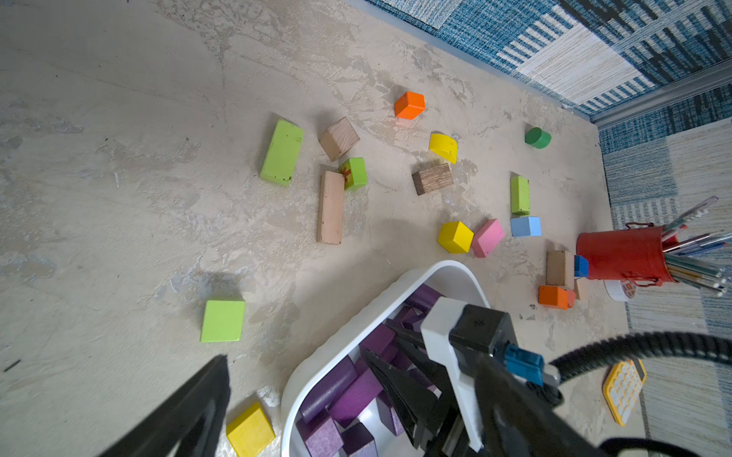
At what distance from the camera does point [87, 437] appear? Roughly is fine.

182 millimetres

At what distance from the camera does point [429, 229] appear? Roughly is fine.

349 millimetres

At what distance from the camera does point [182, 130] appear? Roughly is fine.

236 millimetres

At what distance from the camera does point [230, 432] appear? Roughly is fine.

207 millimetres

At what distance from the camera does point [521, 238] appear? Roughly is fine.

437 millimetres

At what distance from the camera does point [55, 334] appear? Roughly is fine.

182 millimetres

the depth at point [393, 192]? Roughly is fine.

331 millimetres

